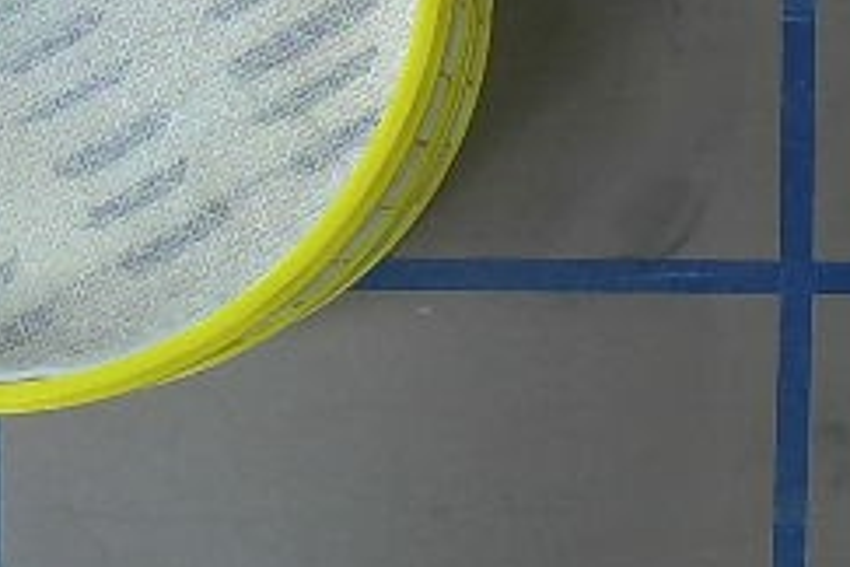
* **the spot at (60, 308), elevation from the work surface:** 0.088 m
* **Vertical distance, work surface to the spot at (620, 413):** 0.000 m
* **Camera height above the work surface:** 0.482 m
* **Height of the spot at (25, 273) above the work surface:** 0.088 m
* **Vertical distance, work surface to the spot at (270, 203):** 0.088 m
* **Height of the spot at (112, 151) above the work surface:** 0.087 m
